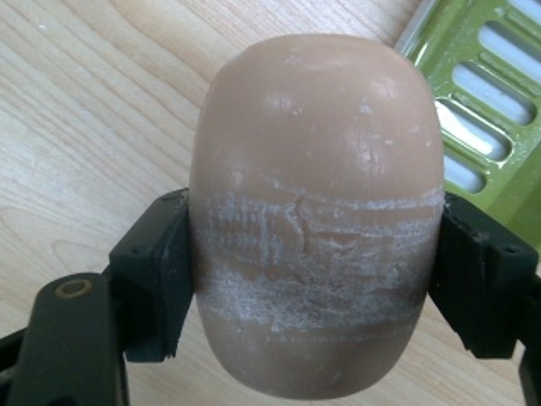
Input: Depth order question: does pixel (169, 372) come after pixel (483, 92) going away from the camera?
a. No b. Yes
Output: b
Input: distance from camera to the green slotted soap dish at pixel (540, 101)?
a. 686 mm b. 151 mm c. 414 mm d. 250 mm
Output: b
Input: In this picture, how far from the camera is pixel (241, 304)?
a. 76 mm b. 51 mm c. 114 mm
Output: a
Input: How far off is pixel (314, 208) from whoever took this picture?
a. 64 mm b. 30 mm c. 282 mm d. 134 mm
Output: a
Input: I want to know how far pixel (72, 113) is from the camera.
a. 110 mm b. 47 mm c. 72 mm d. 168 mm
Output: d
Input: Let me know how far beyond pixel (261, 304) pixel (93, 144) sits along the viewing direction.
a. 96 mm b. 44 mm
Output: a
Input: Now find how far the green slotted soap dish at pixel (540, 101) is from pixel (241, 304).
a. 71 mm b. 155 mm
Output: b
